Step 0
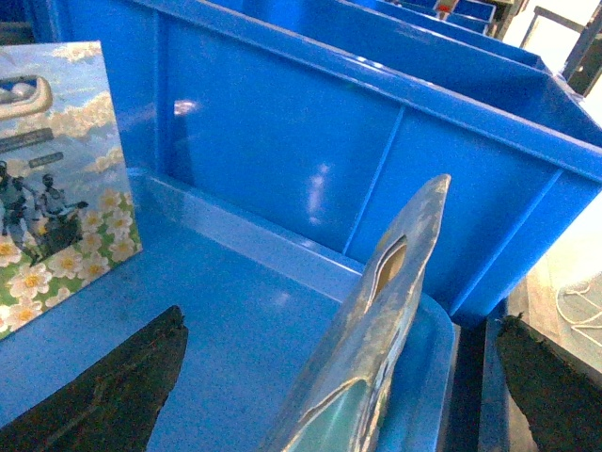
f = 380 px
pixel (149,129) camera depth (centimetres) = 32.3
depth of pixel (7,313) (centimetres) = 21.9
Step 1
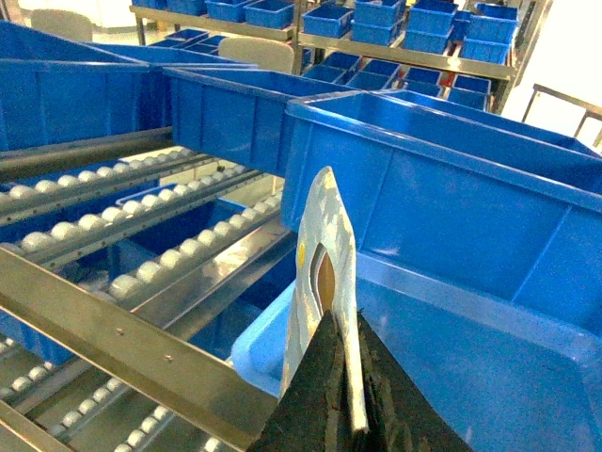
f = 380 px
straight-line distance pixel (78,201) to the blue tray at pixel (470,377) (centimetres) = 61.9
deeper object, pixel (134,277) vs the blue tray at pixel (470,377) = pixel (134,277)
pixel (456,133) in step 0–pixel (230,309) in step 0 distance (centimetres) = 19.7
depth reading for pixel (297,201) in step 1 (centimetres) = 45.8
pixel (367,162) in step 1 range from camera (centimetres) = 41.2
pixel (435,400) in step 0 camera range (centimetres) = 22.1
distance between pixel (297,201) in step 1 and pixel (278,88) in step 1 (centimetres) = 69.7
